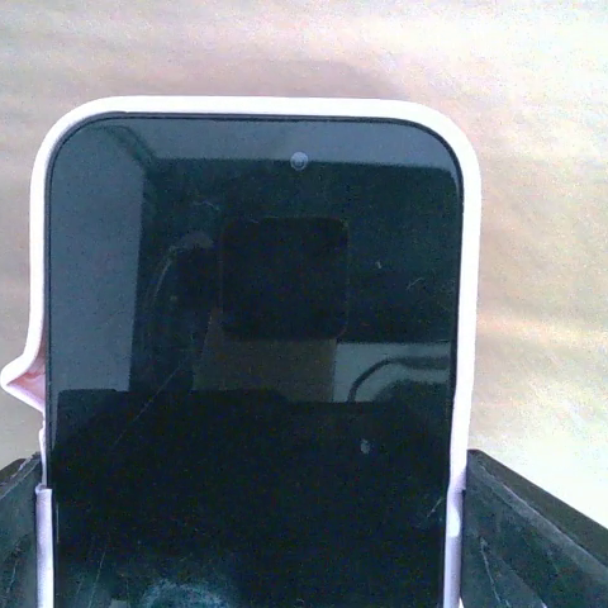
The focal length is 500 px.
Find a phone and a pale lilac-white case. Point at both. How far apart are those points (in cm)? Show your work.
Phone: pixel (255, 265), depth ≈ 7.8 cm
Pale lilac-white case: pixel (24, 374), depth ≈ 8.5 cm
Difference in the image plane ≈ 4.4 cm
Depth difference = 8.5 − 7.8 = 0.7 cm
Total distance = √(difference in the image plane² + depth difference²) = √(4.4² + 0.7²) = 4.5 cm
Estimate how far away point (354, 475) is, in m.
0.08
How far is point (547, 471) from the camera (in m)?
0.10
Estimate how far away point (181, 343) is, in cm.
7.9
